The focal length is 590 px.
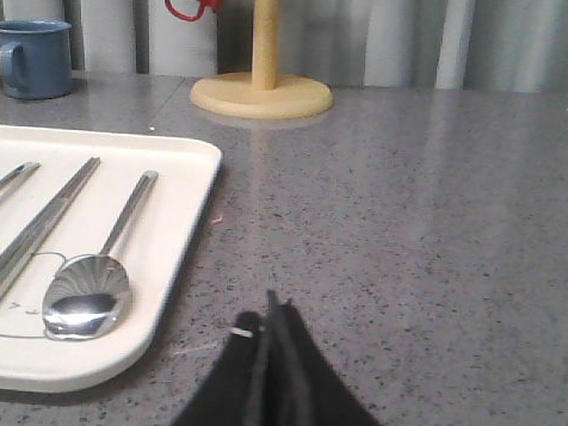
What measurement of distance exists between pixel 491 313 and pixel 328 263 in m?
0.08

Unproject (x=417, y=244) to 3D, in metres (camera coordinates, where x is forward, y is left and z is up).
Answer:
(0.347, -0.077, -0.018)

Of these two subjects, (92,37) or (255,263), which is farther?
(92,37)

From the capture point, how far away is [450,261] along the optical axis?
0.33 meters

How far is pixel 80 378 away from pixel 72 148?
10.81 inches

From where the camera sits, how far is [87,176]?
1.321 ft

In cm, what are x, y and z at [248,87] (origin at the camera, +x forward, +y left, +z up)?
(61.3, 3.7, 13.2)

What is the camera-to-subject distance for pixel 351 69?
0.70 metres

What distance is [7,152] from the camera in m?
0.44

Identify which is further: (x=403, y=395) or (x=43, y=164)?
(x=43, y=164)

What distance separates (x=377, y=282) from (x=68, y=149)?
27.1 centimetres

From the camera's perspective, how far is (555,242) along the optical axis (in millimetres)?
358

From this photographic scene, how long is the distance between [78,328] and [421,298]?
0.16 m

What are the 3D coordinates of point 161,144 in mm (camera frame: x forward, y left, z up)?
(447, 94, 52)

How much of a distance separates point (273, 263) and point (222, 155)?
0.17m

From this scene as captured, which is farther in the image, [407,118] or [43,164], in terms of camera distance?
[407,118]

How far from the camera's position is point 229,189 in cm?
40.4

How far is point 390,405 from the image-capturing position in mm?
229

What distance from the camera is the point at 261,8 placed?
572 mm

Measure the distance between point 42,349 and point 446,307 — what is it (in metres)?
0.18

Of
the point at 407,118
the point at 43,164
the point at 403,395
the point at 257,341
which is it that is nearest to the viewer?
the point at 257,341

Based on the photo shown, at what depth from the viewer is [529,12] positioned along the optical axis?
2.171 ft

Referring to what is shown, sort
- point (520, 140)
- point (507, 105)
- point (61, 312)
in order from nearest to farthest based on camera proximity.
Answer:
1. point (61, 312)
2. point (520, 140)
3. point (507, 105)
